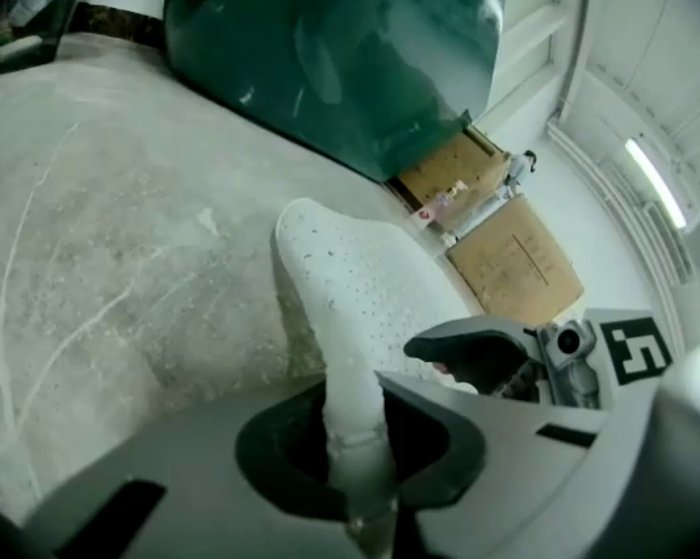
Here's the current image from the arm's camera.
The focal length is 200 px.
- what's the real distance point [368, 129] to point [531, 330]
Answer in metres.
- approx. 0.504 m
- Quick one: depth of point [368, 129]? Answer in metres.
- approx. 0.406 m
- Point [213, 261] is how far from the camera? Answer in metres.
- approx. 0.105 m
